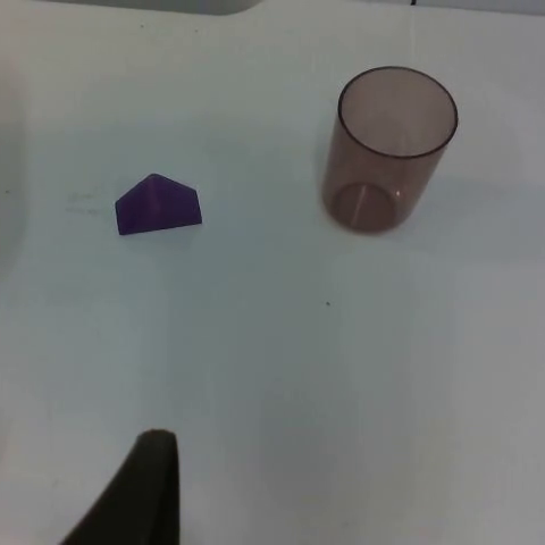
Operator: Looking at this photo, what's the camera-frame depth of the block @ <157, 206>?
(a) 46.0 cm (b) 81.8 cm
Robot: a
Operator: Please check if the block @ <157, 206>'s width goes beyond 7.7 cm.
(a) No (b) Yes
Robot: a
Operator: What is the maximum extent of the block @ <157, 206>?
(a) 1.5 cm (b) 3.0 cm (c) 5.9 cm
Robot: c
